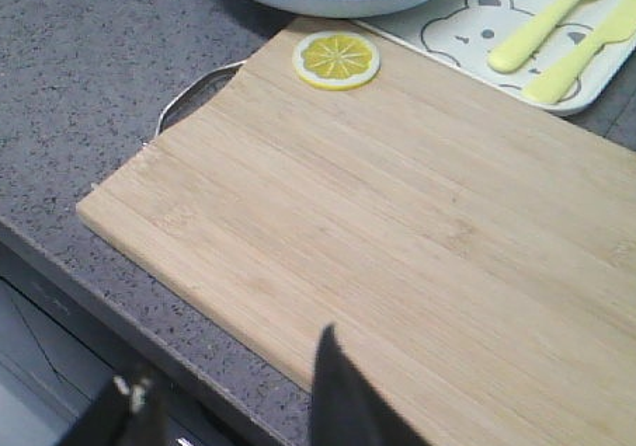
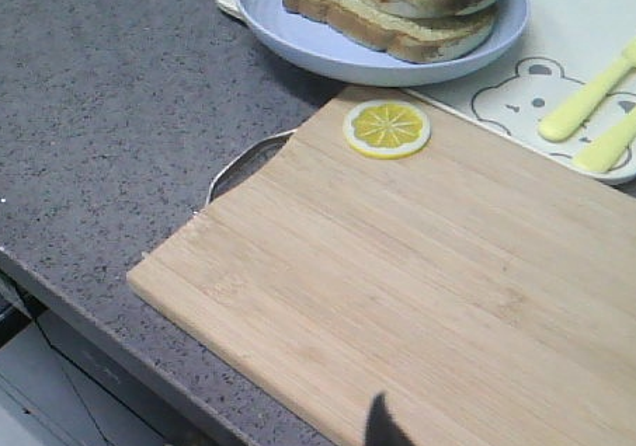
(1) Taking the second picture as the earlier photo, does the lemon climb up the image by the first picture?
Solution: yes
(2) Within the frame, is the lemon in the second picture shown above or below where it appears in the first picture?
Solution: below
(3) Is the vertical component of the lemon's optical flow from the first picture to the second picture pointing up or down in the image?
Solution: down
